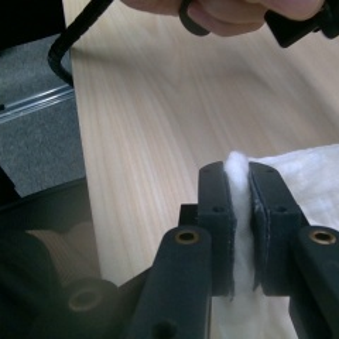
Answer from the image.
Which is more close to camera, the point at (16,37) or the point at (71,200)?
the point at (71,200)
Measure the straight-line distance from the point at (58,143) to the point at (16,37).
54.0 centimeters
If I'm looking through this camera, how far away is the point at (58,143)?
115.0 centimeters
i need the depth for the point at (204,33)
18.9 centimeters
